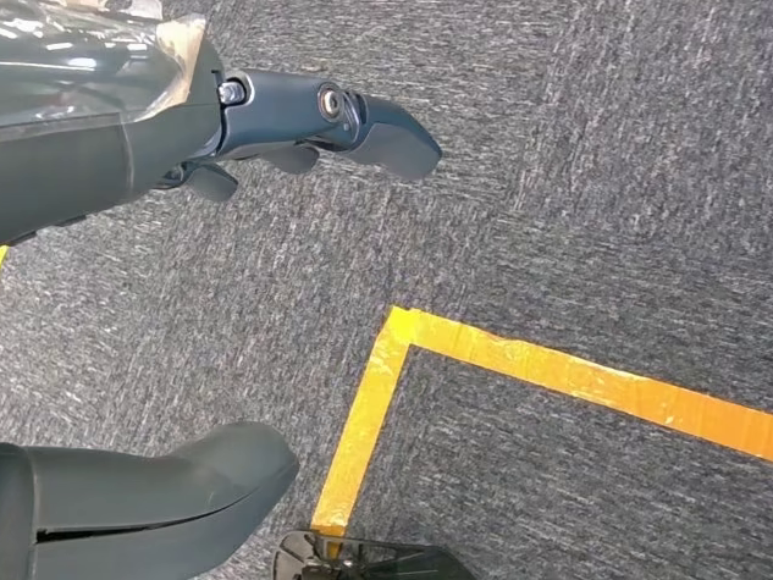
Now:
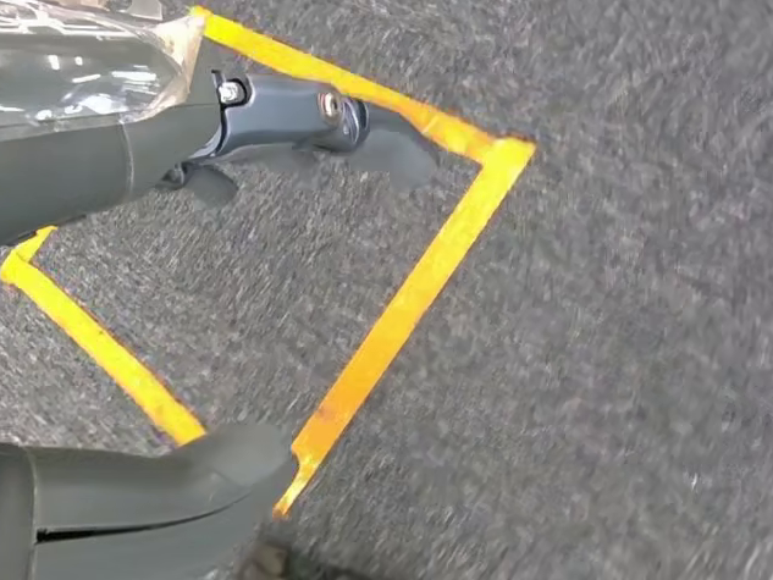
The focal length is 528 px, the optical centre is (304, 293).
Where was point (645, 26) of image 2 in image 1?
out of view
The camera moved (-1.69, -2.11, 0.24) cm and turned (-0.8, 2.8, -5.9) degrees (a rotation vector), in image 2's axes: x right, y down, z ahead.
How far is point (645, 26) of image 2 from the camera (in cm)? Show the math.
Match in image 1: out of view, so can't triangulate
Depth by eye ≈ 54.1 cm
